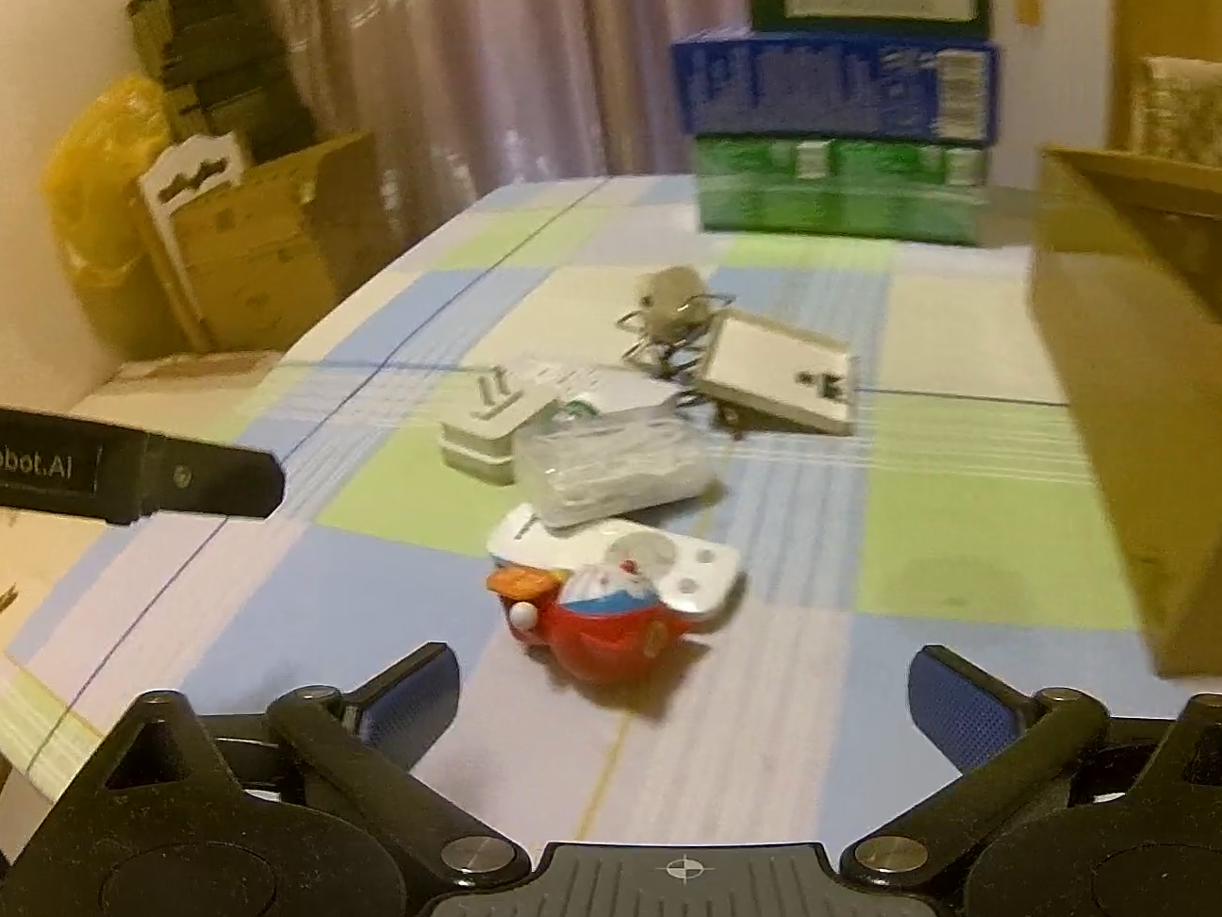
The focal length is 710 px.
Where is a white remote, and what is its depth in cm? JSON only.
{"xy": [693, 572], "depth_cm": 28.8}
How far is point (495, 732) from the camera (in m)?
0.251
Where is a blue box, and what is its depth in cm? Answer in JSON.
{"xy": [740, 82], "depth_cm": 53.0}
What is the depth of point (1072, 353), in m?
0.363
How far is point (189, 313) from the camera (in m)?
1.218
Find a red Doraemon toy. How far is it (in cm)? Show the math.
Position in the image: (603, 619)
Opposite edges: (543, 646), (632, 563)
Size in the image = √((632 − 543)² + (646 − 563)²) = 122 px
Actual size ≈ 4.5 cm
Depth = focal length × actual size / size in the image = 710 × 4.5 / 122 = 26.2 cm
